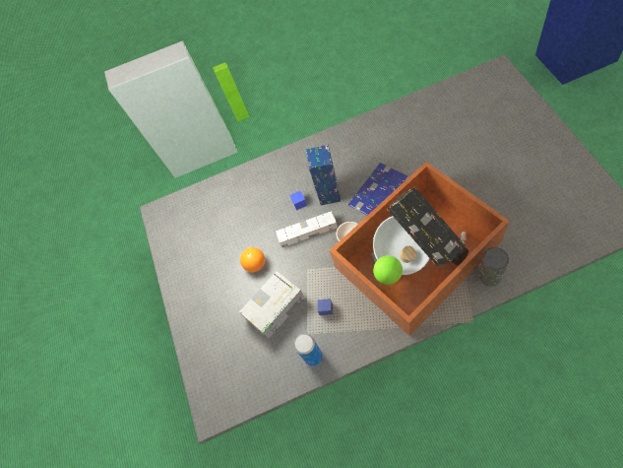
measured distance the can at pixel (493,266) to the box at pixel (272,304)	0.61 metres
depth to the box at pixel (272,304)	1.40 metres
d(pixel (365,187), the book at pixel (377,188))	0.04 metres
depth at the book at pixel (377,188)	1.57 metres
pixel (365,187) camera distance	1.58 metres
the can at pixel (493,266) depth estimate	1.27 metres
